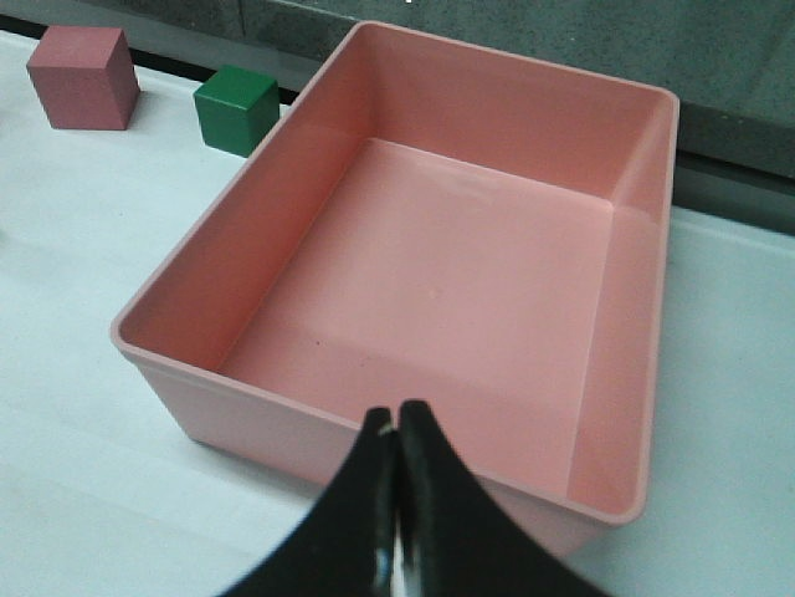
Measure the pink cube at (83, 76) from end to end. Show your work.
Physical size ≈ 8.0 cm
Edges: (83, 27), (83, 128)
Size in pixels = 128 − 27 = 101 px
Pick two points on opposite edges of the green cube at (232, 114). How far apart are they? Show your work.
Physical size ≈ 6.8 cm
Edges: (222, 150), (246, 70)
Size in pixels = √((246 − 222)² + (150 − 70)²) = 84 px
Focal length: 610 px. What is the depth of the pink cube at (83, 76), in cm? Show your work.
Distance = focal length × physical size ÷ size in pixels = 610 × 8.0 ÷ 101 = 48.3 cm
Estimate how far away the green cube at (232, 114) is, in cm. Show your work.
Distance = focal length × physical size ÷ size in pixels = 610 × 6.8 ÷ 84 = 49.4 cm
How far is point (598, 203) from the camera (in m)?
0.503
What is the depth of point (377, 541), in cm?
7.1
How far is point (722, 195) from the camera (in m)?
0.498
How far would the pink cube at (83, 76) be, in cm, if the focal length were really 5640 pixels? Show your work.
Distance = focal length × physical size ÷ size in pixels = 5640 × 8.0 ÷ 101 = 446.7 cm
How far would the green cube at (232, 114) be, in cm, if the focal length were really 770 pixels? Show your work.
Distance = focal length × physical size ÷ size in pixels = 770 × 6.8 ÷ 84 = 62.3 cm
